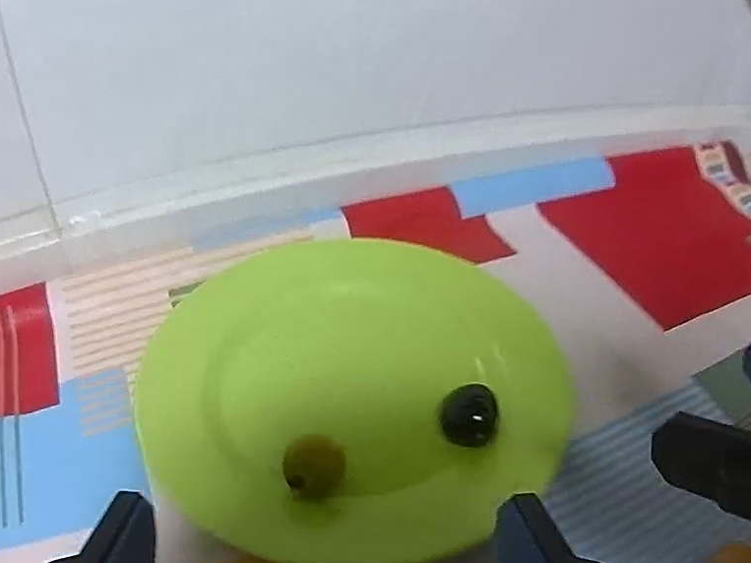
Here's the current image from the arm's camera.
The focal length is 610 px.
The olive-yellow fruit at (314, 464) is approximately 27 mm in width.
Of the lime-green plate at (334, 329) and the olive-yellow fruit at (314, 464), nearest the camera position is the olive-yellow fruit.
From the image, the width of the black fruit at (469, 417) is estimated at 28 mm.
